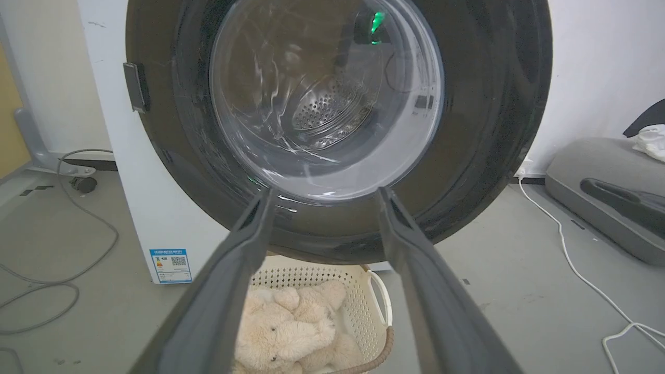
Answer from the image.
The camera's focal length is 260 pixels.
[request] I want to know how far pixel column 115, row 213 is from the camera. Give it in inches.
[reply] 30
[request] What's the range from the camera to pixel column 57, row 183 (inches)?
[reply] 33
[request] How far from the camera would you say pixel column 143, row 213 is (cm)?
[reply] 46
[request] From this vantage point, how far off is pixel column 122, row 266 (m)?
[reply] 0.63
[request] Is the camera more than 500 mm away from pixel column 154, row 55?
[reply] No
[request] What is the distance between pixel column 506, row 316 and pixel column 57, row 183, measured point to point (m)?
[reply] 1.51
